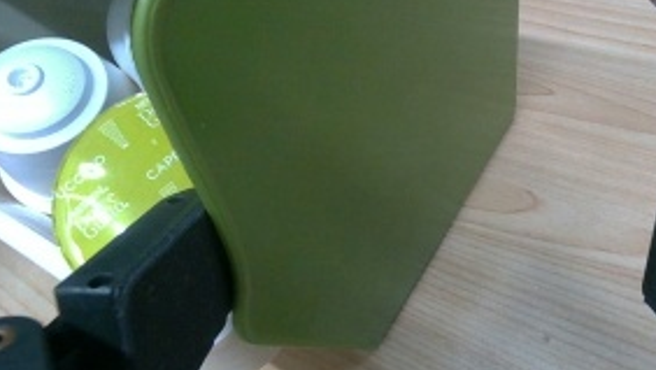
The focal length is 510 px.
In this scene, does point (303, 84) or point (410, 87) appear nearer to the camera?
point (303, 84)

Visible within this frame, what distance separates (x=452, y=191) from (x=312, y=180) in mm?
84

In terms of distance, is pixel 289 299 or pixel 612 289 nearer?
pixel 289 299

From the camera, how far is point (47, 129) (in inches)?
5.61

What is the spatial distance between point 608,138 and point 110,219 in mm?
180

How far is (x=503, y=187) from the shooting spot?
189 millimetres

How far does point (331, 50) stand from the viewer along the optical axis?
95 millimetres

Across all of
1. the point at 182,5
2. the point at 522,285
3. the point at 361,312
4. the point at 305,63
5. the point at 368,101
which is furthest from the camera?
the point at 522,285

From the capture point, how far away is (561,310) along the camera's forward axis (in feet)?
0.497

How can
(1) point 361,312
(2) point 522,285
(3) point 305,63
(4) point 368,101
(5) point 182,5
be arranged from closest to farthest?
(5) point 182,5
(3) point 305,63
(4) point 368,101
(1) point 361,312
(2) point 522,285

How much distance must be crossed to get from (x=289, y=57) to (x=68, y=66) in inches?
3.48

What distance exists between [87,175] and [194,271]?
54 mm

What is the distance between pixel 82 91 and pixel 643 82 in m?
0.214

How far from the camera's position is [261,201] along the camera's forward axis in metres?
0.087

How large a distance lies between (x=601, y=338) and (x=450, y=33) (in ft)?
0.330

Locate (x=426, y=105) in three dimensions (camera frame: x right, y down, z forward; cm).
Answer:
(2.7, -2.2, 13.6)

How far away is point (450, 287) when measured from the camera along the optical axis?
0.549ft

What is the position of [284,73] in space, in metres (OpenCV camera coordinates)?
(-0.007, -0.019, 0.087)

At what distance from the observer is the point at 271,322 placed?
10.5 centimetres

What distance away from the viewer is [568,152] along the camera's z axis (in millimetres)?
193

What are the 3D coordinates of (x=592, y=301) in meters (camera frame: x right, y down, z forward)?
(0.084, 0.037, 0.151)

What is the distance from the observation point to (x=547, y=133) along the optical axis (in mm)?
202
